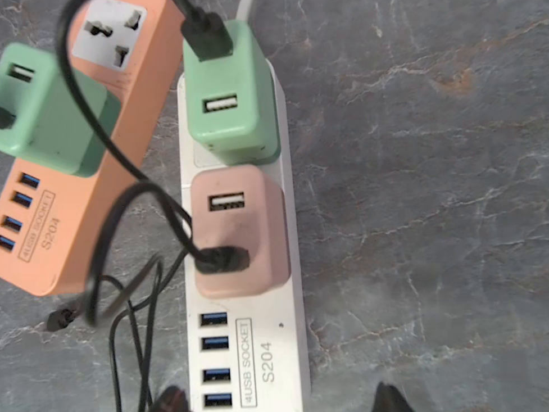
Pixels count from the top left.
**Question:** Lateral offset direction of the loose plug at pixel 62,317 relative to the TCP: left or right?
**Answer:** The loose plug at pixel 62,317? left.

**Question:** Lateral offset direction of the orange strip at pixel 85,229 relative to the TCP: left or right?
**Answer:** The orange strip at pixel 85,229? left.

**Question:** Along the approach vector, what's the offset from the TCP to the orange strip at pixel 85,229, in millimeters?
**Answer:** Around 98 millimeters forward.

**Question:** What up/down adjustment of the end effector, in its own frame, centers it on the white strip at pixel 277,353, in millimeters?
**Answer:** Move the gripper 37 millimeters down.

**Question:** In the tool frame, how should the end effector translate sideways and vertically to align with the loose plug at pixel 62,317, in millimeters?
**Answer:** Move 115 millimeters left and 55 millimeters down.

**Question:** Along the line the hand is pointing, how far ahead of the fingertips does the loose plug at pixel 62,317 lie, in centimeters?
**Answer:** About 8.8 centimeters.

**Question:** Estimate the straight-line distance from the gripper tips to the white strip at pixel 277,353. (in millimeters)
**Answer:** I'd put it at 63 millimeters.

